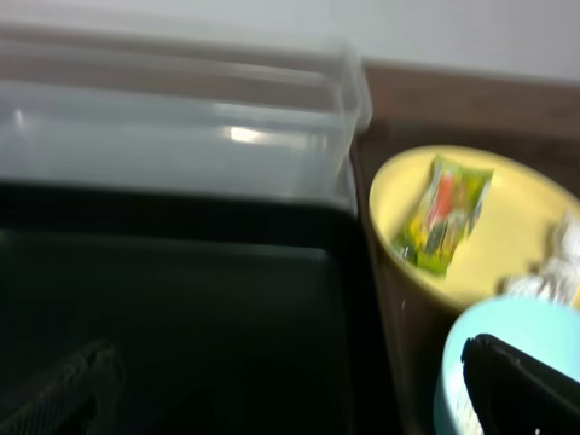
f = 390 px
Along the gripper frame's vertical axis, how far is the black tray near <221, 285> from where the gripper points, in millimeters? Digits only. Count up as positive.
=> -79
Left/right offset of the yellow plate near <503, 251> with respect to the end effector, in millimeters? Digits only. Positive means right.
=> 165
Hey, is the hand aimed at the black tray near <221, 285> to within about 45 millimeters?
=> no
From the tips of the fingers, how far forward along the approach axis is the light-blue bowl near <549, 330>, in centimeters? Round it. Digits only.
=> 10
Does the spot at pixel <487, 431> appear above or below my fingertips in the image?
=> below
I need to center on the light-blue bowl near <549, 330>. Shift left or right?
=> right
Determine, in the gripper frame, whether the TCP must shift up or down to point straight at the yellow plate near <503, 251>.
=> down
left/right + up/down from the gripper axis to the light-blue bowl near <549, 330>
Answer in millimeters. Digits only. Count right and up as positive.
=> (151, -86)
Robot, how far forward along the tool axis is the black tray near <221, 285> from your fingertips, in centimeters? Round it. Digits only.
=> 14
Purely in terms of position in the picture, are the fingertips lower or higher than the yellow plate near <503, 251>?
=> lower
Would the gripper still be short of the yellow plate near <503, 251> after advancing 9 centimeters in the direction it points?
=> yes
